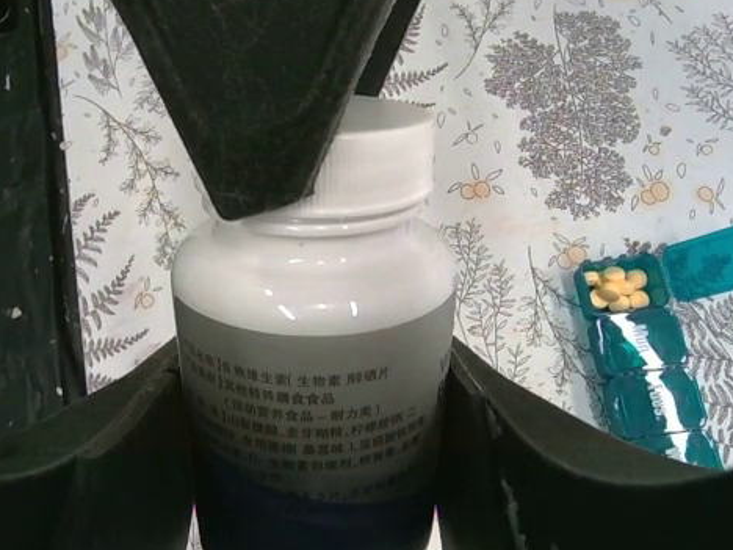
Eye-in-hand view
The distance between the lens and the surface at 36,90 is 365mm.
The depth at the surface at 158,66 is 71mm.
The range from the camera to the surface at 511,384 is 108mm.
From where the picture was taken, the surface at 597,177 is about 345mm away.
Given the surface at 426,433 and the surface at 594,342, the farther one from the lens is the surface at 594,342.
The surface at 528,86 has a depth from the camera of 360mm.
The actual distance between the surface at 426,433 and the surface at 36,90 is close to 364mm.
